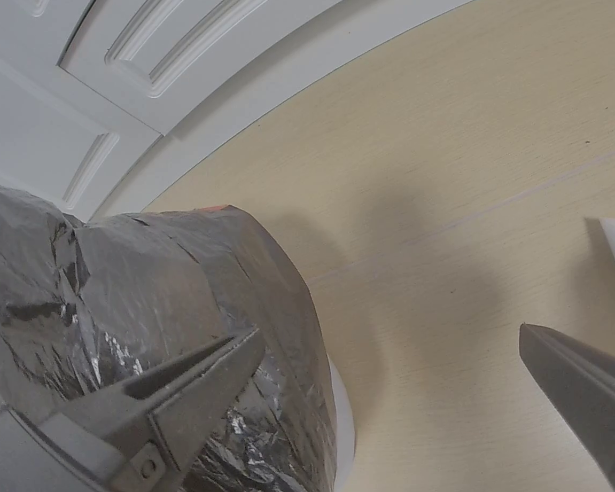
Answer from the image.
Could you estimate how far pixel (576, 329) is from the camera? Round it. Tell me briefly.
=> Somewhere near 12 cm.
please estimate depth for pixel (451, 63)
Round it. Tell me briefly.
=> It's about 21 cm away.
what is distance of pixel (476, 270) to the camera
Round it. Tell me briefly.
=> Close to 17 cm.
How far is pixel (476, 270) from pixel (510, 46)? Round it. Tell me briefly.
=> It comes to 22 cm.
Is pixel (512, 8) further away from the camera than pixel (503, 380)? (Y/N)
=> Y.
